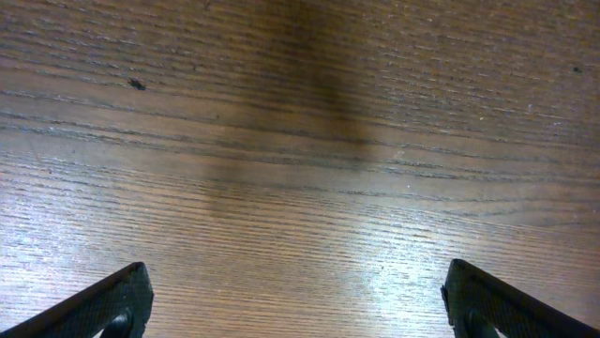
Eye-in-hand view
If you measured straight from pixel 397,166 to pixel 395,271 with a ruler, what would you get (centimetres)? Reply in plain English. Pixel 397,166 and pixel 395,271 are 5.2 cm apart.
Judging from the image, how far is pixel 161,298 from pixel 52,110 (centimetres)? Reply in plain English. The direct distance between pixel 161,298 and pixel 52,110 works out to 8.4 cm.
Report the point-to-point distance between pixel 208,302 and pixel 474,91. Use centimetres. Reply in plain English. A string stretched from pixel 208,302 to pixel 474,91 would measure 13.9 cm.
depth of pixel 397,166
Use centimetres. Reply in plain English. From the viewpoint of this photo, pixel 397,166 is 12.0 cm away.
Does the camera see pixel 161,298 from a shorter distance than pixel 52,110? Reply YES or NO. NO
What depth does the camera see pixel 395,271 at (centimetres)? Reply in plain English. Pixel 395,271 is at a depth of 13.9 cm.
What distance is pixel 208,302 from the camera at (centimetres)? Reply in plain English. The camera sees pixel 208,302 at a depth of 13.4 cm.
